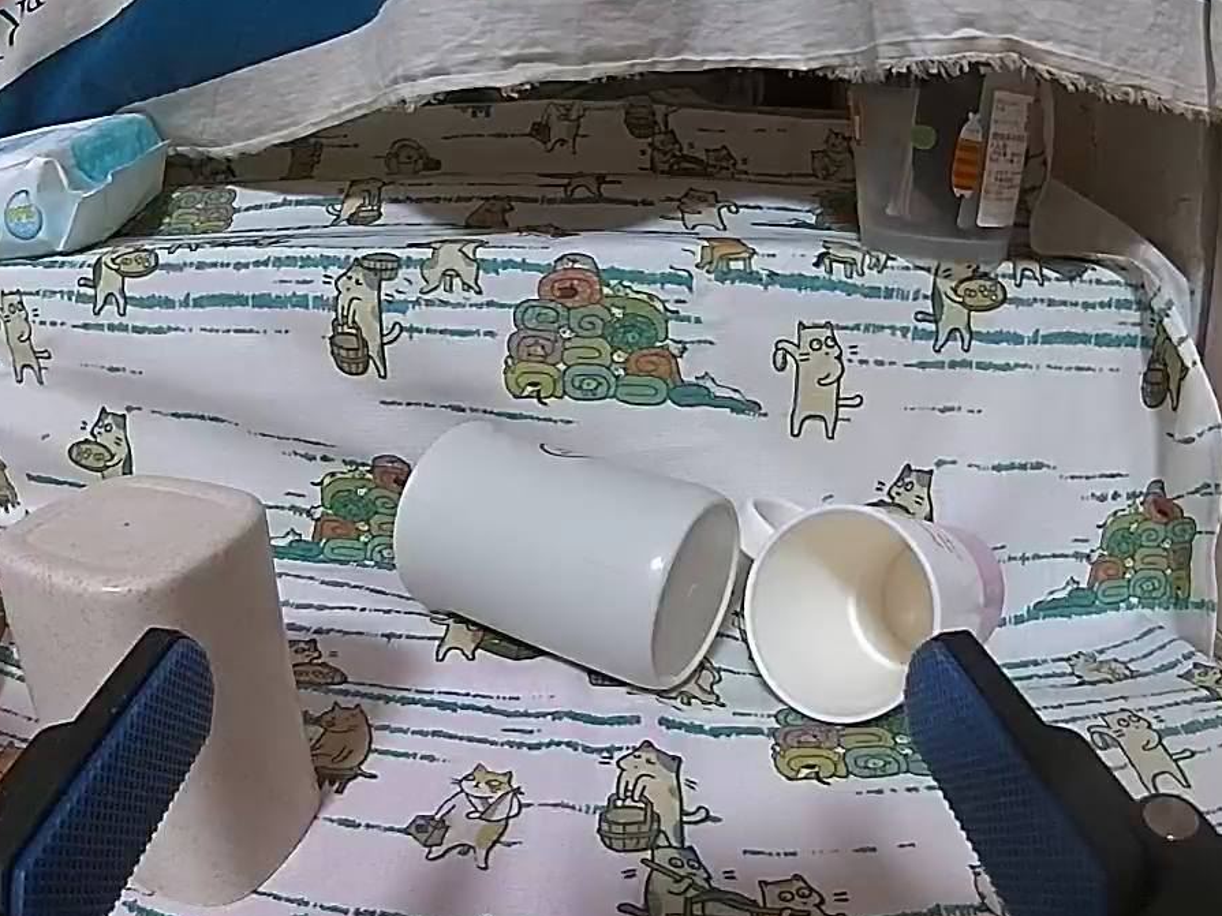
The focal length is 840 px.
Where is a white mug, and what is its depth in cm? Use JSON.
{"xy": [626, 578], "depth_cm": 27.6}
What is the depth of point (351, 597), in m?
0.360
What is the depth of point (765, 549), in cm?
30.6
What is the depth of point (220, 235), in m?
0.437
